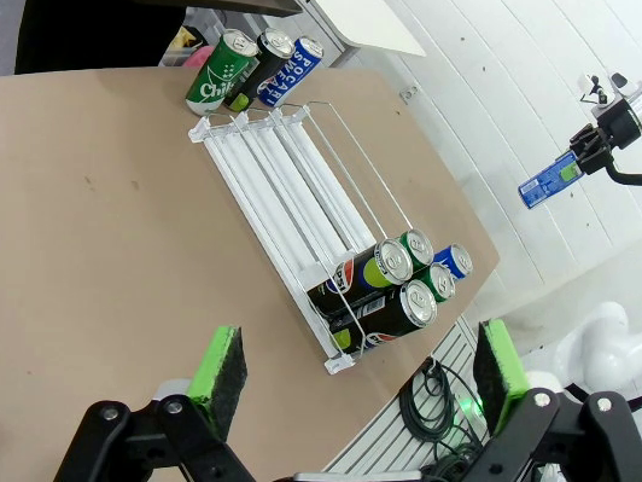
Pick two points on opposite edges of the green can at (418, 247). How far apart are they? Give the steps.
True span ≈ 5.1 cm
Edge pixels: (409, 229), (427, 265)
Span in pixels = √((427 − 409)² + (265 − 229)²) = 40 px
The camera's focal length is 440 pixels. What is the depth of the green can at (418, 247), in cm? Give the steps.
Distance = focal length × true span ÷ span in pixels = 440 × 5.1 ÷ 40 = 56.1 cm
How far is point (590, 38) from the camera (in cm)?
145.9
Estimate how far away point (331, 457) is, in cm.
46.7
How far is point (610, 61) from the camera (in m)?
1.422
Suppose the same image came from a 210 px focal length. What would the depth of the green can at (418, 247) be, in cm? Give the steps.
Distance = focal length × true span ÷ span in pixels = 210 × 5.1 ÷ 40 = 26.8 cm
